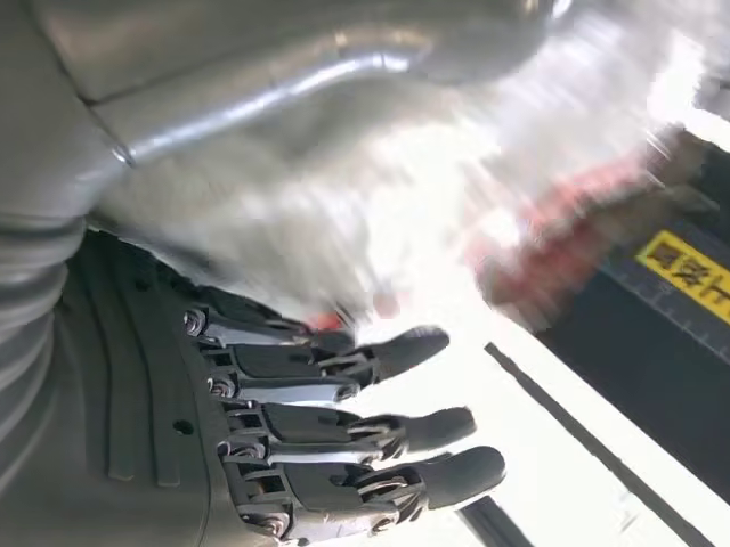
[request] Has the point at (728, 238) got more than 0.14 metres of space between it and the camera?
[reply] Yes
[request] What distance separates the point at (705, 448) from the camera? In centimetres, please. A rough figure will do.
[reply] 21 centimetres
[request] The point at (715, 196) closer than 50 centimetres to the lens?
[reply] Yes
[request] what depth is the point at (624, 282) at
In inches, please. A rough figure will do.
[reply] 9 inches
